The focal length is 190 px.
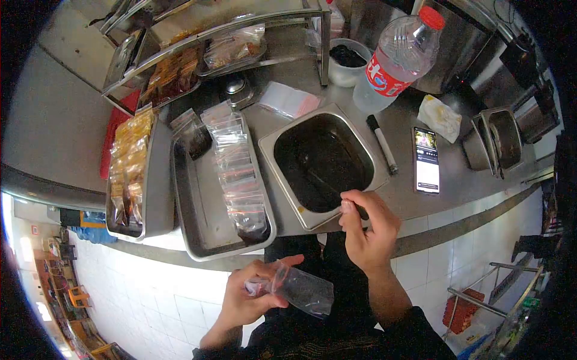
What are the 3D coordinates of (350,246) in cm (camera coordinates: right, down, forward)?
(8.7, 9.1, 22.4)

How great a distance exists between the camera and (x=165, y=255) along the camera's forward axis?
1404 millimetres

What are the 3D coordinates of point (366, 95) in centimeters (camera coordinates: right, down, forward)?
(19.1, -19.5, 37.8)

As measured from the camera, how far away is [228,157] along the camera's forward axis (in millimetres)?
366

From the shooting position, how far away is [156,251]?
1393 mm

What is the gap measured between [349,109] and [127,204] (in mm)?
619

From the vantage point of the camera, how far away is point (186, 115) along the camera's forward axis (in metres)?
0.361

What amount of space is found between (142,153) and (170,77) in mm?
253

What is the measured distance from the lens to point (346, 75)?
385 millimetres

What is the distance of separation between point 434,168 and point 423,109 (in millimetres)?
160

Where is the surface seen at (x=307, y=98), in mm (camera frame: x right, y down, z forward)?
(52, -194, 420)

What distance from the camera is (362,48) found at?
1.177ft

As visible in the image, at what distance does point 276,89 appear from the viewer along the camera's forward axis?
0.431 meters

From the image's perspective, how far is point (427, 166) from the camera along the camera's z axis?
35.2 centimetres

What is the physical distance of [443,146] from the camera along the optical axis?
35.2cm
